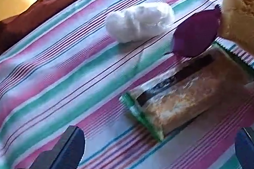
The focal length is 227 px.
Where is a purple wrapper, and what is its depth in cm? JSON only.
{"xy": [198, 34], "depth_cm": 18.9}
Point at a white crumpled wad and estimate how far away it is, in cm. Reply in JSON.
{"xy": [140, 21], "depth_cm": 24.4}
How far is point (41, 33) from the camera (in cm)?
32.1
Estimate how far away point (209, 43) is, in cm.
19.2
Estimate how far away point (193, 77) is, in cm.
19.2
